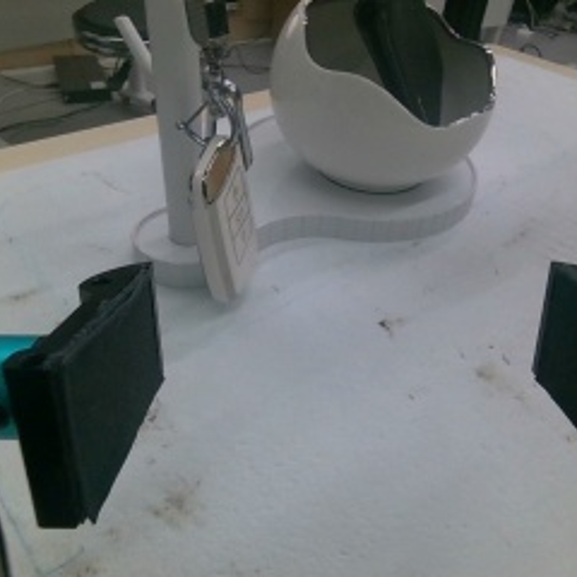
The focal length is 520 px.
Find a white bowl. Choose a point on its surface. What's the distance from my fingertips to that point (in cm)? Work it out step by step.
Where the fingertips would meet: at (347, 323), depth ~ 11.4 cm
White bowl: at (354, 133), depth ~ 27.7 cm
Ahead = object depth - fingertip depth = 27.7 - 11.4 = 16.3 cm
Right of the fingertips ~ 1.8 cm
Down from the fingertips ~ -9.0 cm
Distance = sqrt(ahead**2 + right**2 + down**2) = sqrt(16.3**2 + 1.8**2 + (-9.0)**2) = 18.7 cm
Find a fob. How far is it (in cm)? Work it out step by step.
Pixel: (222, 210)
Edge pixels: (209, 141), (236, 295)
Apparent size = sqrt((236 - 209)**2 + (295 - 141)**2) = 156 px
True size ~ 6.8 cm
Distance = focal length * true size / apparent size = 520 * 6.8 / 156 = 22.7 cm
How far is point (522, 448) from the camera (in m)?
0.208
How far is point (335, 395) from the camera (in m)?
0.221
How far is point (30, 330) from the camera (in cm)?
23.5
